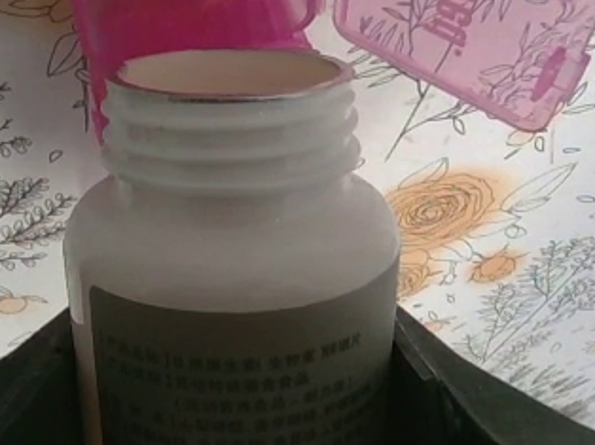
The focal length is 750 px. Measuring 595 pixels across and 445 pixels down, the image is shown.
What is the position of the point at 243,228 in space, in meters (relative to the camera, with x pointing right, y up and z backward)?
(-0.007, -0.001, -0.093)

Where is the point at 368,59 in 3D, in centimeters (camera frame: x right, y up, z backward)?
(1.6, 3.6, -16.5)

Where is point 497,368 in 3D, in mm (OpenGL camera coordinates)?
(97, -71, -370)

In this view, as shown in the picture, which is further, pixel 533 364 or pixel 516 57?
pixel 533 364

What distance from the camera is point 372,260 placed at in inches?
3.92

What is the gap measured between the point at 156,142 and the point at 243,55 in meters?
0.027

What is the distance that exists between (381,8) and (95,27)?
0.047m

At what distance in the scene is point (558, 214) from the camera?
249 mm

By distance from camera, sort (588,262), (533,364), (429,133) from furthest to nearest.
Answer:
(533,364) > (588,262) > (429,133)

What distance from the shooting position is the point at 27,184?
0.171m

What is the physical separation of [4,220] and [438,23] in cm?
12.1

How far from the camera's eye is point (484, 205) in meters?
0.233

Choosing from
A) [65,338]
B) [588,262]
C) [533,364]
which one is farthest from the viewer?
[533,364]

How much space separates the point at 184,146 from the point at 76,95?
72mm

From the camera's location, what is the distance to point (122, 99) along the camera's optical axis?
3.64 inches

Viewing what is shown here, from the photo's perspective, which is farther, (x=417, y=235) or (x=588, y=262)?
(x=588, y=262)

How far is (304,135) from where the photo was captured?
9.2 cm

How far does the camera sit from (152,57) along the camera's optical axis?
10.7cm

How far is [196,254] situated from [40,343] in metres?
0.036

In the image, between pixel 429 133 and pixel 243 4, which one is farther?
pixel 429 133

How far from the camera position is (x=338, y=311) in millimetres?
96

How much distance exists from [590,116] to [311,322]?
0.465 feet

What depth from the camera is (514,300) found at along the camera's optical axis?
0.301 m
